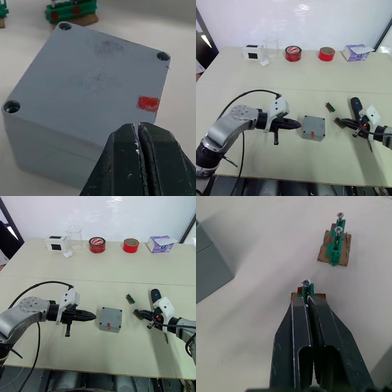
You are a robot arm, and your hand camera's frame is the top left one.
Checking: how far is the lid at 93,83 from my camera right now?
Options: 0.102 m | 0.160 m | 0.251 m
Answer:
0.160 m
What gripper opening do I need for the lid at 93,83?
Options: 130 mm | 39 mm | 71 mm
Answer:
71 mm
